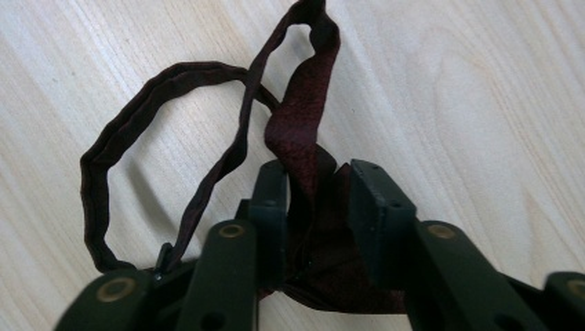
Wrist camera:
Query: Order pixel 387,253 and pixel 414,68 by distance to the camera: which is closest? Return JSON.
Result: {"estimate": "pixel 387,253"}
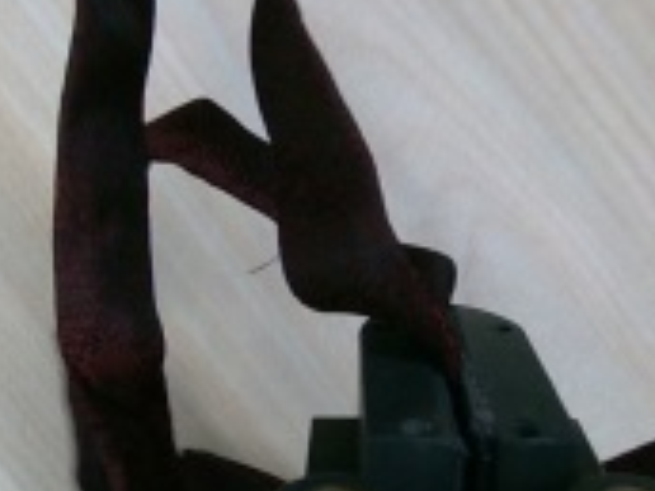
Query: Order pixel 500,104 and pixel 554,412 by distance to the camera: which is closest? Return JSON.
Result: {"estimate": "pixel 554,412"}
